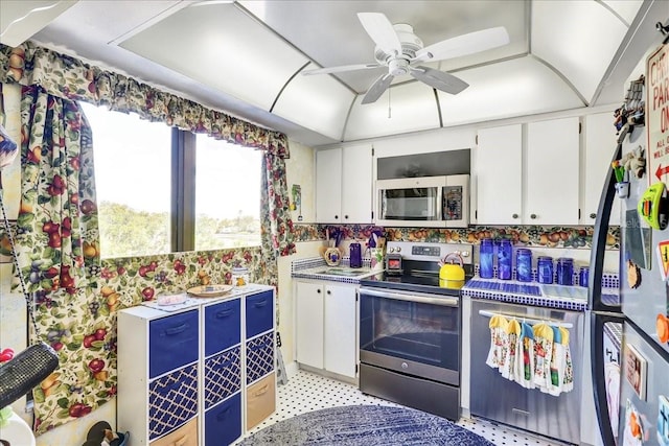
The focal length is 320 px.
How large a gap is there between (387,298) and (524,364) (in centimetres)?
101

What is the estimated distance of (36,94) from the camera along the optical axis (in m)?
1.54

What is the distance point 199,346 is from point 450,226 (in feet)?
6.67

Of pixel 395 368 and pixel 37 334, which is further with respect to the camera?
pixel 395 368

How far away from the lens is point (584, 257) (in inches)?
97.3

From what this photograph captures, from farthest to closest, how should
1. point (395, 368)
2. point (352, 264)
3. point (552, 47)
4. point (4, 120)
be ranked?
point (352, 264), point (395, 368), point (552, 47), point (4, 120)

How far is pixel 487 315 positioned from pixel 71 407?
2519mm

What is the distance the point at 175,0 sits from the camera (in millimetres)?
1312

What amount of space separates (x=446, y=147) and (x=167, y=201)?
2240 millimetres

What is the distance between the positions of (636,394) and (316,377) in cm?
265

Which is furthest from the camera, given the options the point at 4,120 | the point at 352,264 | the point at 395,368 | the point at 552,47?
the point at 352,264

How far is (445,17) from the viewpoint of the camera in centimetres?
188

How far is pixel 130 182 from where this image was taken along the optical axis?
2016 millimetres

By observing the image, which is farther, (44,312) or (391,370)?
(391,370)

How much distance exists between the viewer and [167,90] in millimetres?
2055

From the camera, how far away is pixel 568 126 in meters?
2.30

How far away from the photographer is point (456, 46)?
1.48m

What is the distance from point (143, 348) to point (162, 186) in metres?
1.05

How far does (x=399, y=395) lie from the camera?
2.58 metres

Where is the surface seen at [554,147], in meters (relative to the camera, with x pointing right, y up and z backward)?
(1.60, 0.55, -2.35)

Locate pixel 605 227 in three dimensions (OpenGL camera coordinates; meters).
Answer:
(0.96, -0.01, -1.15)

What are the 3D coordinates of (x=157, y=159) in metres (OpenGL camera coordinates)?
(-1.19, 0.43, -2.17)
